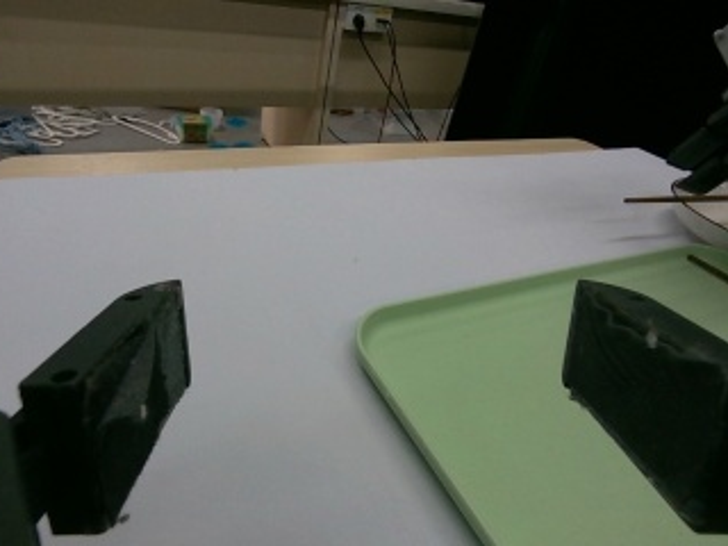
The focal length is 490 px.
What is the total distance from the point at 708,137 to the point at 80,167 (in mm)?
546

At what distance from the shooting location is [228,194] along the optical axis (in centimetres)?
40.2

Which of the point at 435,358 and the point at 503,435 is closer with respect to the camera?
the point at 503,435

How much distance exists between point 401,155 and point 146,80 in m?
1.239

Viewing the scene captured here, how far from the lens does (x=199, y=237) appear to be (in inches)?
13.44

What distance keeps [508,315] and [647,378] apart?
0.259m

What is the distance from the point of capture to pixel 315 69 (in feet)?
5.390

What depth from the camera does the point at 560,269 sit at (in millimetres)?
377

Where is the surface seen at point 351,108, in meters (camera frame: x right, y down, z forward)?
(-0.047, -0.599, 1.786)

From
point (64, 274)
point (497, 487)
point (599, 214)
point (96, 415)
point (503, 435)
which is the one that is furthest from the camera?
point (599, 214)

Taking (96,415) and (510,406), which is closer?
(96,415)

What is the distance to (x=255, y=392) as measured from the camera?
24.0cm

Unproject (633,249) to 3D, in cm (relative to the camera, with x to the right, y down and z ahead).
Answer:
(24.4, -2.2, 46.0)

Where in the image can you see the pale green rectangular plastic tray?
(492, 385)

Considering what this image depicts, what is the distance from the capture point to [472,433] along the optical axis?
0.245 metres

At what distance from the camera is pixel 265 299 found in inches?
11.84

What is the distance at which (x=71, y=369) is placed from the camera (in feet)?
0.212

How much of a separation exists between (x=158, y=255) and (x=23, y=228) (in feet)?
0.301
